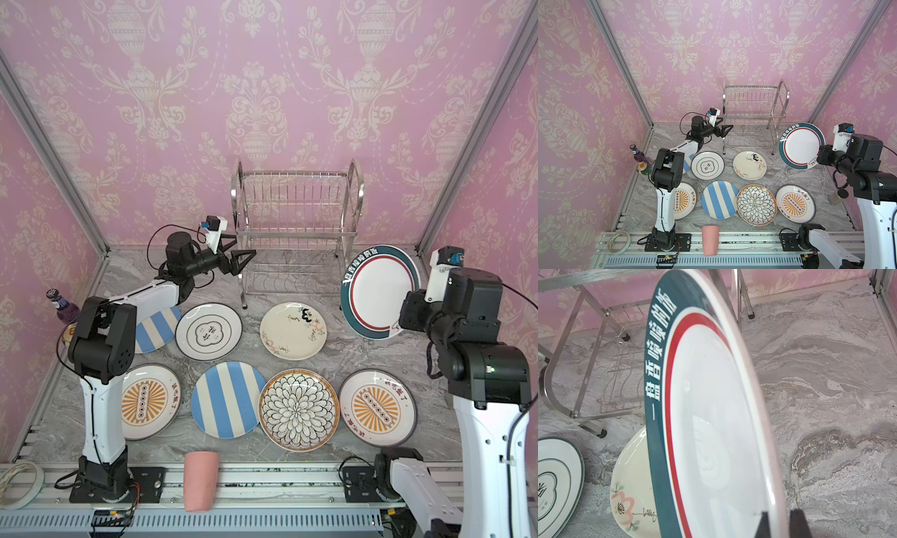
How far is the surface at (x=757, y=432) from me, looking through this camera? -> 7.6 centimetres
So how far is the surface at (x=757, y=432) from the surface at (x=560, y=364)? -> 76.8 centimetres
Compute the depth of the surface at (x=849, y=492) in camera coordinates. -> 40.5 centimetres
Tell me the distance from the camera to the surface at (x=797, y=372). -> 52.1 centimetres
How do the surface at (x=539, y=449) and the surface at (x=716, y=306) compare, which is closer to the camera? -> the surface at (x=716, y=306)
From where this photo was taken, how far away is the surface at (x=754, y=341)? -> 58.7 centimetres
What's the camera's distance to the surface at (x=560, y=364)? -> 73.9 centimetres
